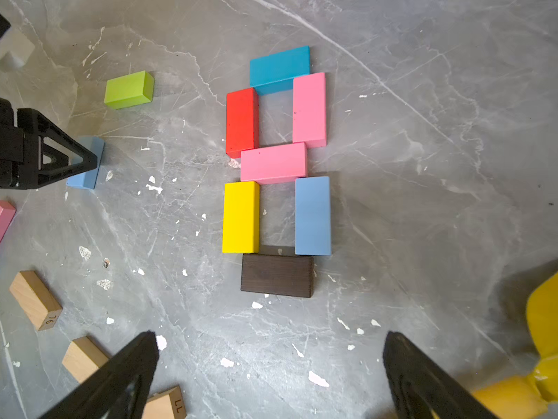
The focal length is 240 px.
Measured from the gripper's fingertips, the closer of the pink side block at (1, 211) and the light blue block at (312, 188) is the light blue block.
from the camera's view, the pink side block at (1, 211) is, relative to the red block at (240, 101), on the left.
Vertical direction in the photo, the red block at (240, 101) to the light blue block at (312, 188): down.
